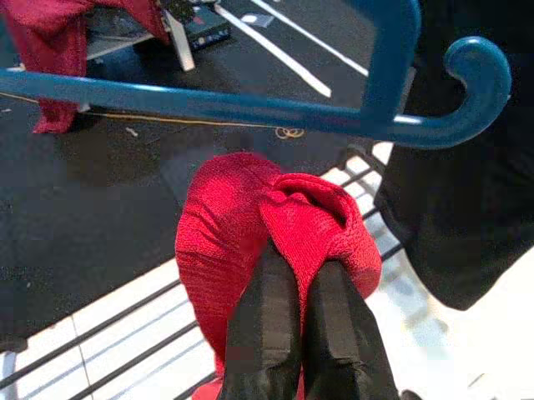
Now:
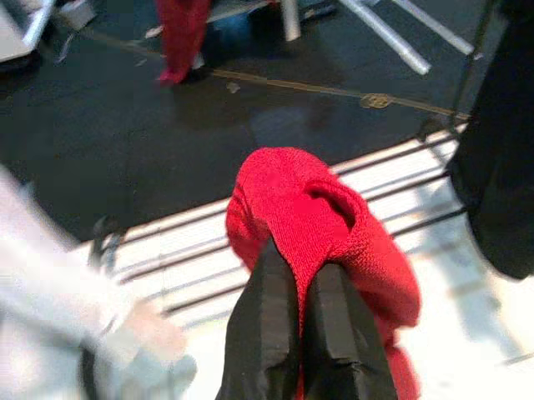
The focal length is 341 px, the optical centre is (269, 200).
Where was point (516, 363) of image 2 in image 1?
[477, 385]
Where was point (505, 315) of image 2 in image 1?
[453, 338]
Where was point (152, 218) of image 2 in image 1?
[60, 317]
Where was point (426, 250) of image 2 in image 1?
hidden
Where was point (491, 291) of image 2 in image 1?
[437, 317]
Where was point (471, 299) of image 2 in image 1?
[421, 327]
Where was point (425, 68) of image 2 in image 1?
[328, 91]
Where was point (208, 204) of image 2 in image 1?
[130, 281]
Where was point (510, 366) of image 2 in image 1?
[473, 389]
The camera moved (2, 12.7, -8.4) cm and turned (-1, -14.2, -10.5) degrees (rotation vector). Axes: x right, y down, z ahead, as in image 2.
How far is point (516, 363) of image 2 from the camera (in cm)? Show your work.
Match in image 1: (477, 385)
Lens distortion: small
Corrected for the turn = (477, 385) rotated by (1, 14.2, 10.5) degrees = (564, 463)
Parallax in y = 463 − 363 = 100 px
Pixels from centre = 463 − 200 = 263 px
Depth = (focal length × move down − pixels from centre × move ahead) / parallax = (341 × 12.7 − 263 × (-8.4)) / 100 = (4330.7 − (-2209.2)) / 100 = 6539.9 / 100 = 65.4 cm
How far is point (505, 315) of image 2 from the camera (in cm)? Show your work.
Match in image 1: (453, 338)
Lens distortion: small
Corrected for the turn = (453, 338) rotated by (1, 14.2, 10.5) degrees = (543, 400)
Parallax in y = 400 − 315 = 85 px
Pixels from centre = 400 − 200 = 200 px
Depth = (focal length × move down − pixels from centre × move ahead) / parallax = (341 × 12.7 − 200 × (-8.4)) / 85 = (4330.7 − (-1680)) / 85 = 6010.7 / 85 = 70.7 cm
